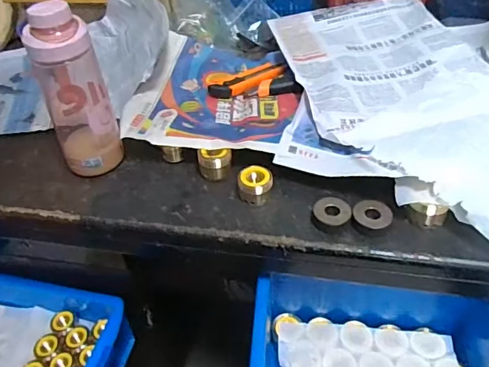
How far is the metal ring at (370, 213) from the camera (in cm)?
47.4
